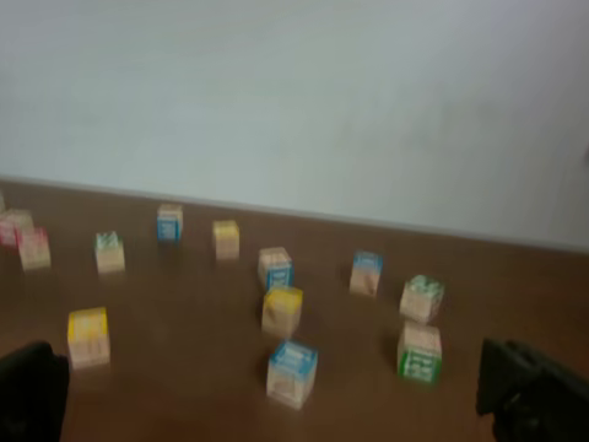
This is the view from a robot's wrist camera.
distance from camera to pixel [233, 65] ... 22 in.
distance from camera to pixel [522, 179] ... 23 in.
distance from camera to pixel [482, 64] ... 21 in.
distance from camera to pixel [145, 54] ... 22 in.
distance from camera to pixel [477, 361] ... 4 in.
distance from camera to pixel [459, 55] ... 21 in.
